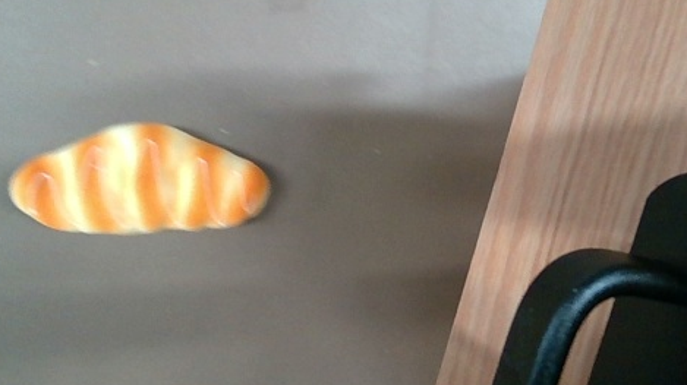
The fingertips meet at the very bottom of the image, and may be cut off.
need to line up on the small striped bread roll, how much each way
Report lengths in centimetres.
10.6 left / 3.9 up
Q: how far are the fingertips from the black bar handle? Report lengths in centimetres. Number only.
7.3
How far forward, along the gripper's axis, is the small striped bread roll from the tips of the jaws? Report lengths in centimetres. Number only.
15.0
